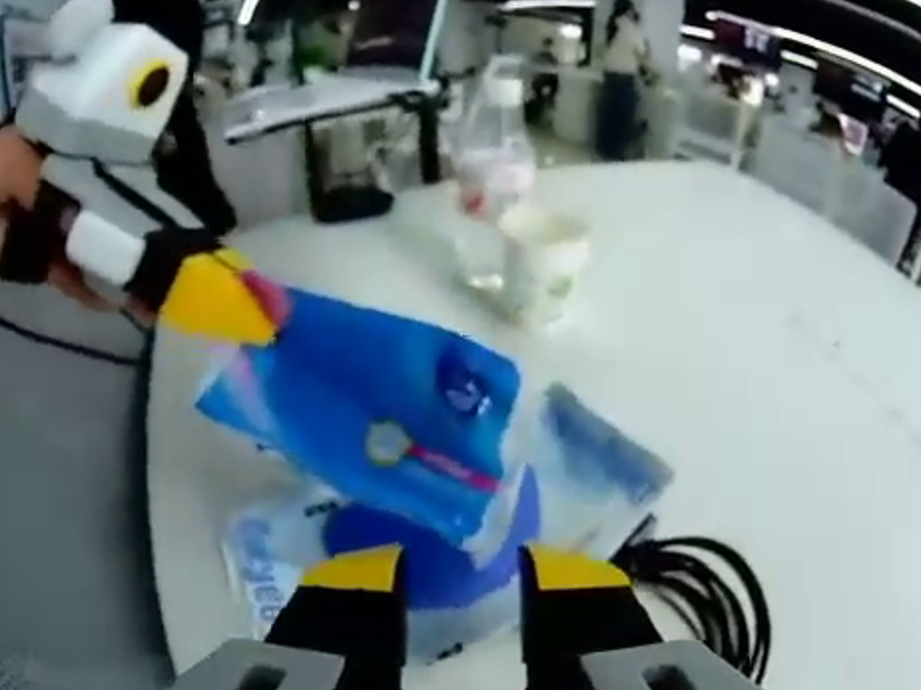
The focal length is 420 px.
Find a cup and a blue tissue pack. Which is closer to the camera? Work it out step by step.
Cup: at (531, 294), depth: about 28.9 cm
Blue tissue pack: at (383, 403), depth: about 14.2 cm
Depths: 14.2 < 28.9
Answer: blue tissue pack
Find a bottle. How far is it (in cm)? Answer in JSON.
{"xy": [495, 160], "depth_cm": 28.2}
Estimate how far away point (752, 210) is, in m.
0.583
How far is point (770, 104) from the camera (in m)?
2.021
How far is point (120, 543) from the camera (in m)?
0.175
